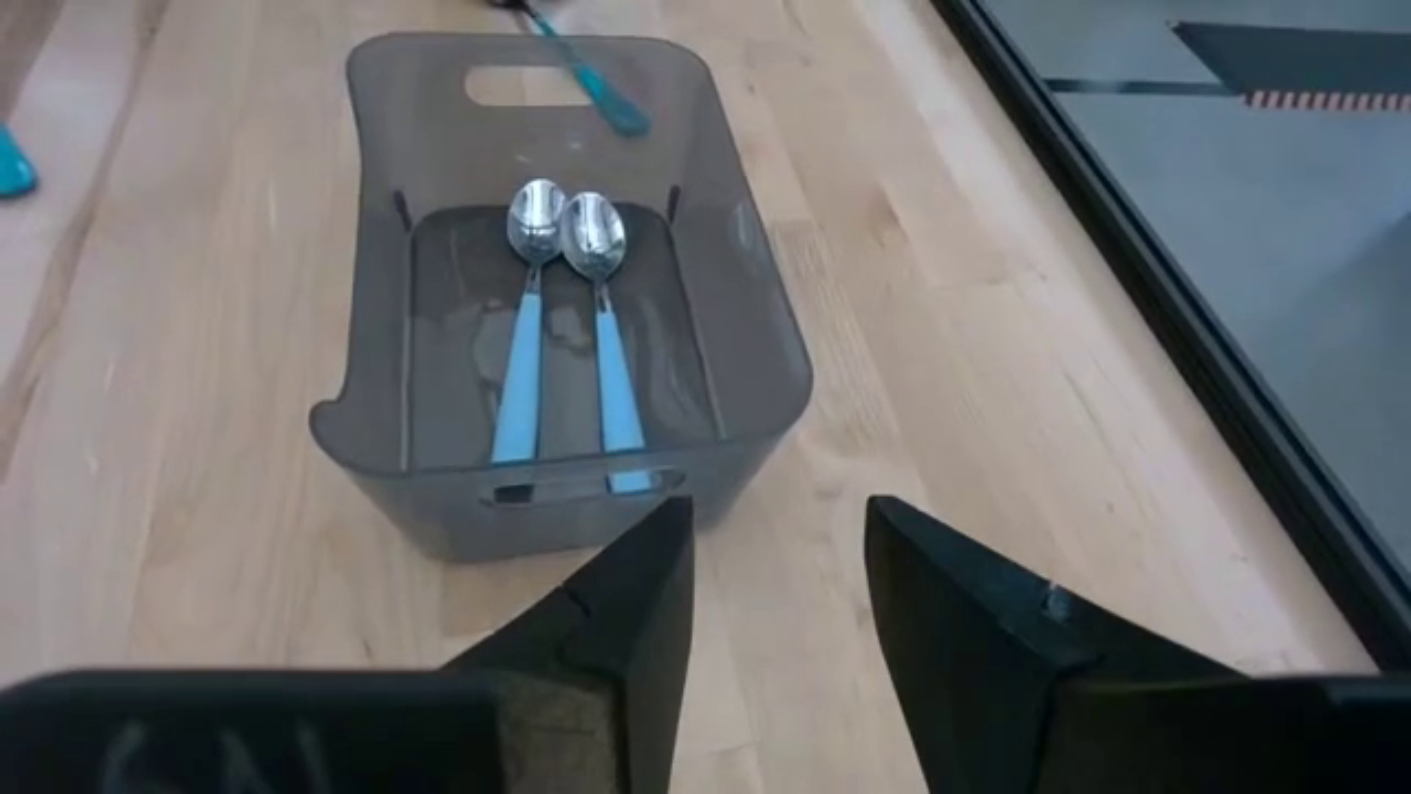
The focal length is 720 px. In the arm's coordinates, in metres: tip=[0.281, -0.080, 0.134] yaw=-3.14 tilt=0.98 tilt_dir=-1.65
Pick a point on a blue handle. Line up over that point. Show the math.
Blue handle: at (516, 420)
Where the gripper would land: (681, 725)
Gap right in the picture ≈ -0.067 m
Gap up in the picture ≈ 0.100 m
Picture right, in the arm's axes = (cos(yaw), sin(yaw)) = (cos(-3.14), sin(-3.14)) = (-1.000, -0.002)
Picture up, in the arm's axes = (-sin(yaw), cos(yaw)) = (0.002, -1.000)
Move = gap right × picture right + gap up × picture up = -0.067 × (-1.000, -0.002) + 0.100 × (0.002, -1.000) = (0.067, -0.100) m
Target = tip + move = (0.281, -0.080) + (0.067, -0.100) = (0.348, -0.180) m
Distance to move = √(0.067² + (-0.100)²) = 0.120 m
Lined up already (within 0.02 m)? 0.120 ≥ 0.02, so no
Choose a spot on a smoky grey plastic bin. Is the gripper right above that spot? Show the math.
Smoky grey plastic bin: at (453, 151)
Where the gripper would land: (681, 725)
Gap right in the picture ≈ -0.113 m
Gap up in the picture ≈ 0.222 m
Picture right, in the arm's axes = (cos(yaw), sin(yaw)) = (cos(-3.14), sin(-3.14)) = (-1.000, -0.002)
Picture up, in the arm's axes = (-sin(yaw), cos(yaw)) = (0.002, -1.000)
Move = gap right × picture right + gap up × picture up = -0.113 × (-1.000, -0.002) + 0.222 × (0.002, -1.000) = (0.113, -0.222) m
Target = tip + move = (0.281, -0.080) + (0.113, -0.222) = (0.394, -0.302) m
Distance to move = √(0.113² + (-0.222)²) = 0.249 m
Lined up (within 0.02 m)? 0.249 ≥ 0.02, so no
